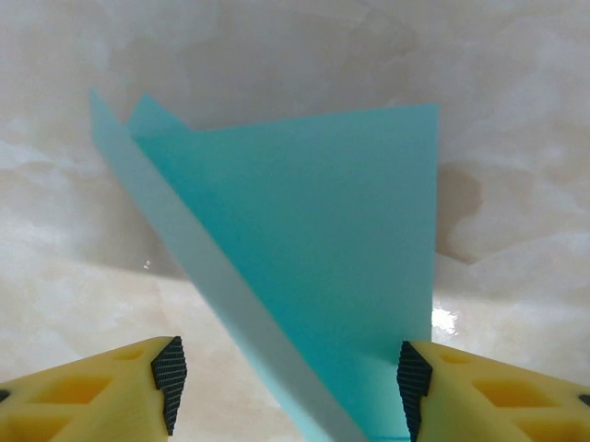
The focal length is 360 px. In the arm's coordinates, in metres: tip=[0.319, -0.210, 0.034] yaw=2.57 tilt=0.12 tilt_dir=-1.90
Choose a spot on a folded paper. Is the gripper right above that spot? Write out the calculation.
Folded paper: pixel (314, 249)
Where the gripper would land: (293, 316)
Error right in the picture ≈ 0.006 m
Error up in the picture ≈ 0.023 m
Picture right, in the arm's axes = (cos(yaw), sin(yaw)) = (cos(2.57), sin(2.57)) = (-0.841, 0.541)
Picture up, in the arm's axes = (-sin(yaw), cos(yaw)) = (-0.541, -0.841)
Move = error right × picture right + error up × picture up = 0.006 × (-0.841, 0.541) + 0.023 × (-0.541, -0.841) = (-0.017, -0.016) m
Target = tip + move = (0.319, -0.210) + (-0.017, -0.016) = (0.302, -0.226) m
Length of the move = √((-0.017)² + (-0.016)²) = 0.023 m
Lined up (within 0.02 m)? 0.023 ≥ 0.02, so no
